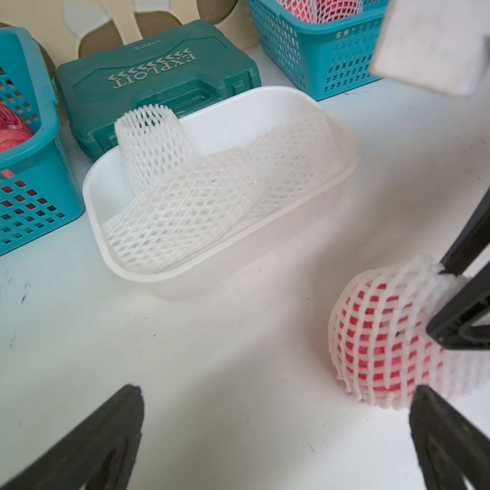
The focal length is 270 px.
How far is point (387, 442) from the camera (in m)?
0.194
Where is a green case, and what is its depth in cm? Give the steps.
Pixel: (184, 68)
Endpoints: (68, 116), (231, 43)
Apparent span = sqrt((231 - 68)**2 + (116 - 43)**2) = 179 px
True span ~ 23.3 cm
Distance = focal length * true span / apparent span = 270 * 23.3 / 179 = 35.1 cm
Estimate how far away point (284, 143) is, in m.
0.261
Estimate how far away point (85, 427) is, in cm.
7.3
